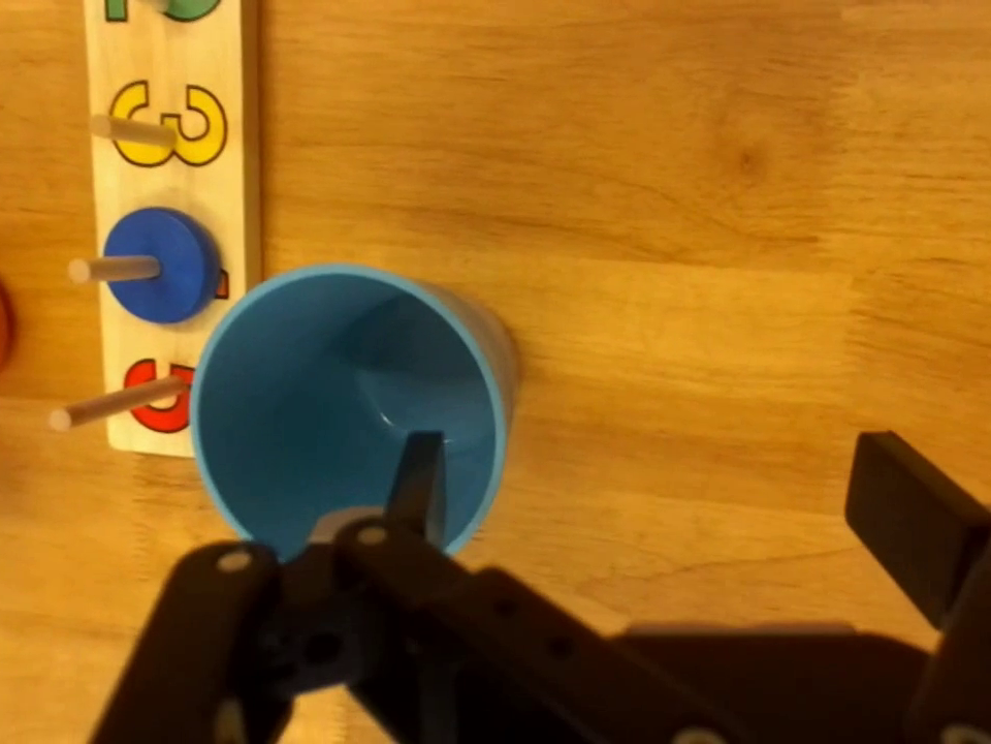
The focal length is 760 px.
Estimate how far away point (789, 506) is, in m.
0.25
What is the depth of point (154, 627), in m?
0.09
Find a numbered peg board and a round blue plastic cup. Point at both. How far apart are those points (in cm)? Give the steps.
Numbered peg board: pixel (172, 50), depth ~ 24.1 cm
Round blue plastic cup: pixel (356, 360), depth ~ 25.4 cm
Offset across the image ~ 11.3 cm
Depth offset = 25.4 - 24.1 = 1.3 cm
Straight-line distance = sqrt(offset across the image**2 + depth offset**2) = sqrt(11.3**2 + 1.3**2) = 11.4 cm
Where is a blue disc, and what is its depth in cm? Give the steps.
Location: (159, 234)
Opposite edges: (161, 208), (161, 322)
Size in the image = 322 - 208 = 114 px
True size ~ 3.7 cm
Distance from the camera = focal length * true size / size in the image = 760 * 3.7 / 114 = 24.7 cm
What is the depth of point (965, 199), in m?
0.22
